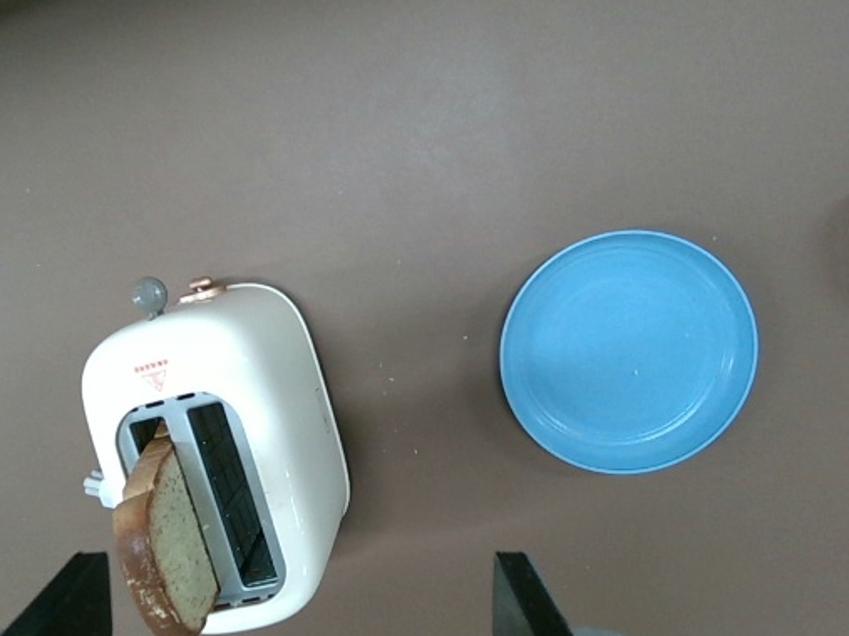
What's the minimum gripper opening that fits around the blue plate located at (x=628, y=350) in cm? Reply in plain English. Just about 20.1 cm.
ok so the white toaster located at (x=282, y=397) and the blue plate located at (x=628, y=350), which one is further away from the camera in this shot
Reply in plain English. The blue plate is further away.
